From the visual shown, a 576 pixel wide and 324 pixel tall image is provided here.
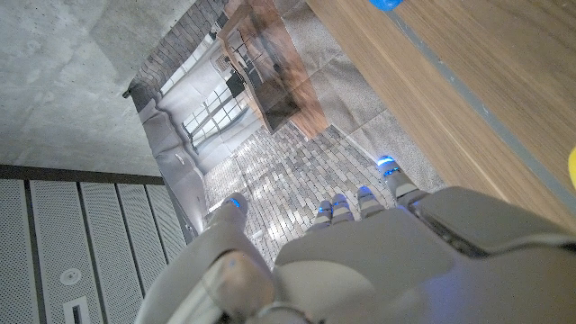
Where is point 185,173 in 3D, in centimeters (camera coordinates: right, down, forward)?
(-41.7, 0.4, 80.8)

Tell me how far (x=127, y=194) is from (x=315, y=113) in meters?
1.539

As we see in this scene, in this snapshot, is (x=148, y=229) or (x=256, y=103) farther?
(x=148, y=229)

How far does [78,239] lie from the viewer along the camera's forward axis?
1.093 meters

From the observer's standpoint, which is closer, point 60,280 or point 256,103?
point 256,103

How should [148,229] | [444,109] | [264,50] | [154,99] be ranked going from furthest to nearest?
[148,229] > [154,99] > [264,50] > [444,109]

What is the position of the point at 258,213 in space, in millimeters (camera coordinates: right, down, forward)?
(-102, 130, 675)

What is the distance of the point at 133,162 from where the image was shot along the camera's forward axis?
1477 mm

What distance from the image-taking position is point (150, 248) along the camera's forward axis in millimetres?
1376

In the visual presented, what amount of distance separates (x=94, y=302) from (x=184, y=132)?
0.958m

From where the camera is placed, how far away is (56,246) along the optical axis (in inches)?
39.74

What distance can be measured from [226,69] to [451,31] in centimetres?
70.3

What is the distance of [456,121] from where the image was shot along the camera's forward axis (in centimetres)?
28.9

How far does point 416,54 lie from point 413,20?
1.83 inches

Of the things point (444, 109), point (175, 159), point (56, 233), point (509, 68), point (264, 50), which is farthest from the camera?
point (56, 233)

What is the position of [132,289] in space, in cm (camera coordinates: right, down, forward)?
(-91.4, 63.1, 116.6)

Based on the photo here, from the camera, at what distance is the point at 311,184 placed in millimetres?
613

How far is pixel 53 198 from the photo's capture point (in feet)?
3.625

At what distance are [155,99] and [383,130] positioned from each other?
963 millimetres

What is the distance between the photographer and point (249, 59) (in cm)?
71.5

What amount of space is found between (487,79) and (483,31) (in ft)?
0.157

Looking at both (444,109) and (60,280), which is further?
(60,280)

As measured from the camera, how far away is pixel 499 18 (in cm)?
16.1
